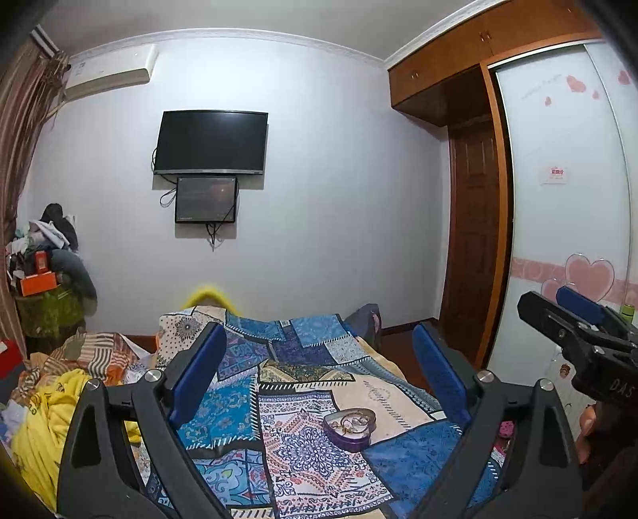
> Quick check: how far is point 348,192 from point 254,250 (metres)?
~0.79 m.
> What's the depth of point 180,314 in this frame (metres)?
~0.74 m.
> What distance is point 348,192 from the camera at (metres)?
~1.76 m.
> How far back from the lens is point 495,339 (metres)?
~1.05 m.
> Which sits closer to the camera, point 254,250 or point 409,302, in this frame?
Point 254,250.
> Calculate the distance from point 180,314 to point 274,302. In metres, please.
~0.95 m.
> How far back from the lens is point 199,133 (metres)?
~1.27 m.
